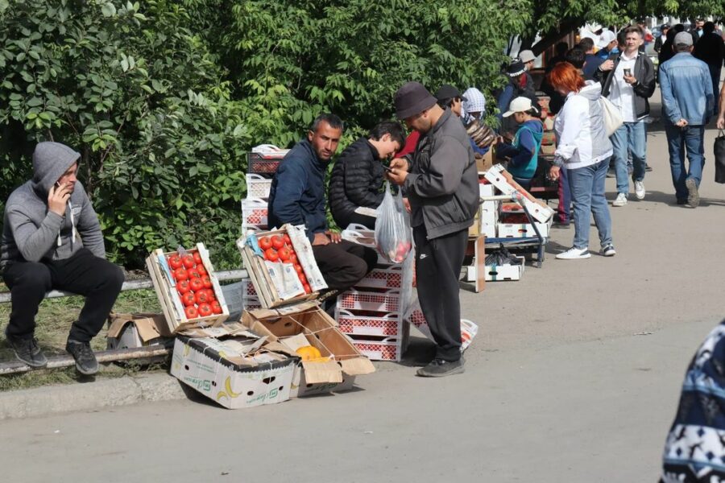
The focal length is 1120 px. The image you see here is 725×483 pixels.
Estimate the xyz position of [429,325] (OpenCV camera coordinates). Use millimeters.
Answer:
(443, 555, 7363)

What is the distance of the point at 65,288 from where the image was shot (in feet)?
21.9

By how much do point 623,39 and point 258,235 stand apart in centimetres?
805

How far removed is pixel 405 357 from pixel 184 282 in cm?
180

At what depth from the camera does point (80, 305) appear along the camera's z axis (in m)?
8.96

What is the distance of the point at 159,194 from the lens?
9188mm

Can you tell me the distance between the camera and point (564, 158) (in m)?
10.8

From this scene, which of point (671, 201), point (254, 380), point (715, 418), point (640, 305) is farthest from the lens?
point (671, 201)

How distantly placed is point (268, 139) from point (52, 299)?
2.92 m

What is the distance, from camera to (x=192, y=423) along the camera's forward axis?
6.32 metres

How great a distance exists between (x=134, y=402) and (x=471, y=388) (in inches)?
81.8

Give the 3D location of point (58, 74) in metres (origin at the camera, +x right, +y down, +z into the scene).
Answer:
(-2.36, -1.30, 8.66)

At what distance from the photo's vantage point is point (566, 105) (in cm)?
1076

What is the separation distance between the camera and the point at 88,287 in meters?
6.64

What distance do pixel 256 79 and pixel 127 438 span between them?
6049mm

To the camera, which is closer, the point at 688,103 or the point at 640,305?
the point at 640,305

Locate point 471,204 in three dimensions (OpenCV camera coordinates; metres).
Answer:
(0.71, -0.24, 7.29)

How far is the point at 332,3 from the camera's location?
1154cm

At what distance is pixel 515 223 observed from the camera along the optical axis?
1079 cm

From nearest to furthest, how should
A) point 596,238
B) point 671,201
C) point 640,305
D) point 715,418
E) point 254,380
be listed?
point 715,418, point 254,380, point 640,305, point 596,238, point 671,201

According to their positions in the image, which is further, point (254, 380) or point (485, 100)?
point (485, 100)

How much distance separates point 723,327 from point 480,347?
5.54 metres
